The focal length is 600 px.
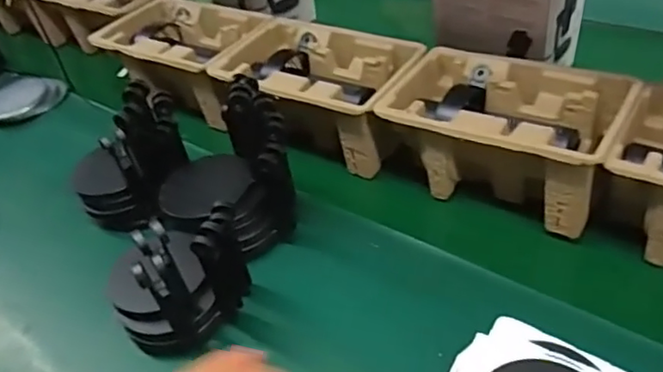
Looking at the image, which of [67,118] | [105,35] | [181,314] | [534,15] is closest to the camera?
[181,314]

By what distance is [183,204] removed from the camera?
0.618 meters

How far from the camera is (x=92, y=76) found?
3.552 ft

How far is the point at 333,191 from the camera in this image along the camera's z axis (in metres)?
0.755

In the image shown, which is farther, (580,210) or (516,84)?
(516,84)

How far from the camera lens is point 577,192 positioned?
534 mm

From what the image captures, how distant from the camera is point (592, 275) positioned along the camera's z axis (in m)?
0.579

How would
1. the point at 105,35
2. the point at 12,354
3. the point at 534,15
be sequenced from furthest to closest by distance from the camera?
1. the point at 105,35
2. the point at 534,15
3. the point at 12,354

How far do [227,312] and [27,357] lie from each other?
0.196 m

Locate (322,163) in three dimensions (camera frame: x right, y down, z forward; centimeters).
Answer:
(-1.1, -2.8, 75.3)

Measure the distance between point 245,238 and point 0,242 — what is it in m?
0.316

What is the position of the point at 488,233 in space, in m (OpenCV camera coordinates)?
(0.173, 0.052, 0.653)

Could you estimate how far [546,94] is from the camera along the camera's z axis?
0.620 metres

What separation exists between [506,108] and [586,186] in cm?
12.7

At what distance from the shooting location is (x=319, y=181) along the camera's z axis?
29.47 inches

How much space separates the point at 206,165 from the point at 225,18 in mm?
268

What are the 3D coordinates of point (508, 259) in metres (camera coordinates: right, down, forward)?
(0.191, 0.080, 0.639)

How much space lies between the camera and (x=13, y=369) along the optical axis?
0.550m

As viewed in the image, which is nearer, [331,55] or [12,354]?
[12,354]

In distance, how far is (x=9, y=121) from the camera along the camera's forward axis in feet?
2.834

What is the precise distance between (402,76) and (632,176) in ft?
0.822

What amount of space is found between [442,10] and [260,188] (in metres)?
0.335

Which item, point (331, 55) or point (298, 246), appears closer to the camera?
point (298, 246)
